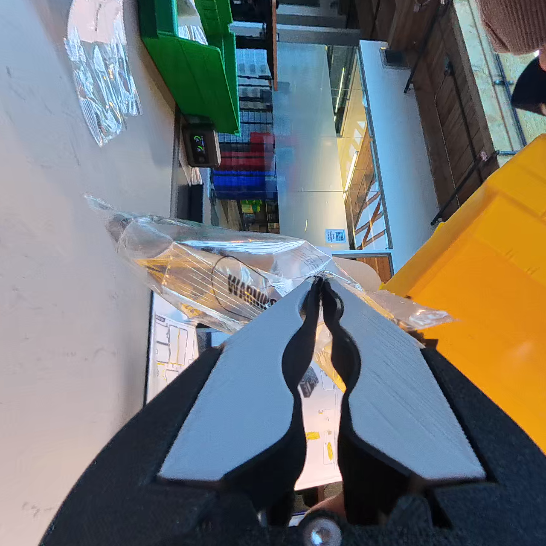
1. Measured from the camera, is the white printed sheet @ [171, 342] farther than the green plastic bin @ [187, 16]? Yes or no?
No
2. Measured from the camera, is the pale bench @ [5, 260] farther than the lit display @ [200, 145]? Yes or no?
No
3. Measured from the camera, is the point at [133, 319] farther than the point at [350, 254]? Yes or no?
No
4. Measured from the camera, is the point at [463, 454] farther than the point at [500, 286]? Yes or no?
No
